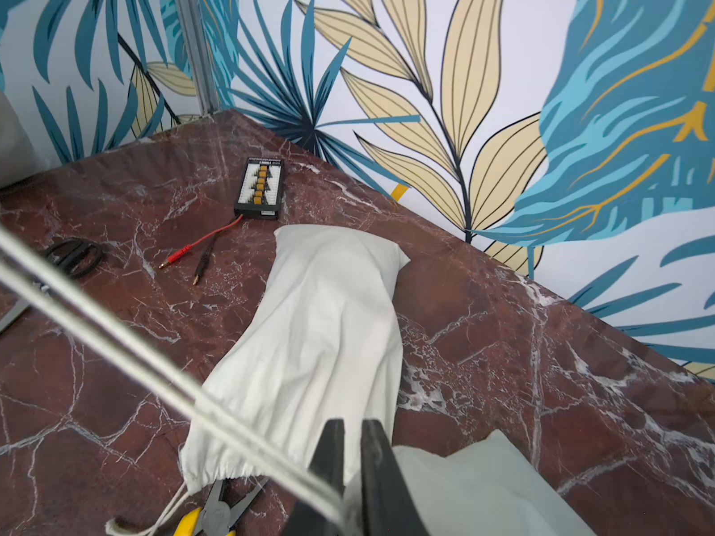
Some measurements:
Q: How far off is pixel (531,304) from whoever took this picture, in cm?
A: 44.7
Q: Of the two, pixel (578,330) and pixel (362,173), which is closest to the camera?
A: pixel (578,330)
Q: Please estimate how far pixel (362,173) lies from pixel (632,236). Report lengths in cm.
A: 41.1
Q: What's the 3D distance pixel (200,260) to pixel (578,330), in cm?
A: 53.1
Q: Pixel (632,236) — depth, in cm?
A: 39.0
Q: how far away is pixel (676,511) from the camera in this shot
Report lengths in cm.
A: 30.6
Q: What distance is pixel (200,260) from the camera at, in cm?
A: 40.7
